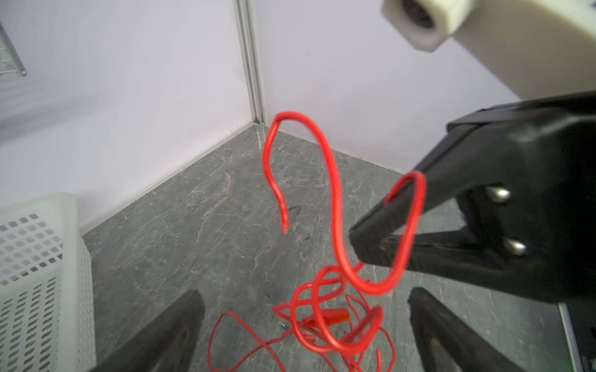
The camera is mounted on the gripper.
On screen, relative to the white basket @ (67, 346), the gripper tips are higher.
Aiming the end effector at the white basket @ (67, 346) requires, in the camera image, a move down.
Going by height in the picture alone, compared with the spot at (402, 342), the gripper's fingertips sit higher.
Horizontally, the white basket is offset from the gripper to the left.
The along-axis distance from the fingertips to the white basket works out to 0.041 m.
